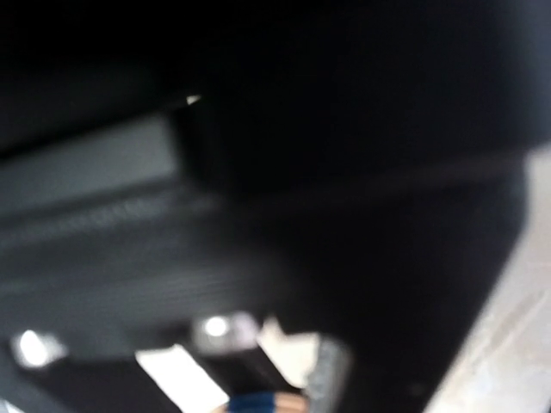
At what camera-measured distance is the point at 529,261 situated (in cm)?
14.7

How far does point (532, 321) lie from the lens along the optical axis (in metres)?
0.151

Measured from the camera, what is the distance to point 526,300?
0.489ft

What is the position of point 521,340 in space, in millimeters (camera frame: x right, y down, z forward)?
(97, 52, 152)

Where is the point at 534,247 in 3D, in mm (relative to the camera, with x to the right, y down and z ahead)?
(96, 15, 147)

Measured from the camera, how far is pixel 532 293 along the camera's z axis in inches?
5.86

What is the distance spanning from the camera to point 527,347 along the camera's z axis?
153mm

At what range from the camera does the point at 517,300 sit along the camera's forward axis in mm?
149

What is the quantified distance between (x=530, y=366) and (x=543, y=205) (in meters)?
0.066

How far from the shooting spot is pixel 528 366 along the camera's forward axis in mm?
155

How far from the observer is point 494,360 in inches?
6.04

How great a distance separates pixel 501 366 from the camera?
0.154m

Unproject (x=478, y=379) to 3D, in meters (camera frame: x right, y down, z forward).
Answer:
(0.081, 0.067, 0.156)
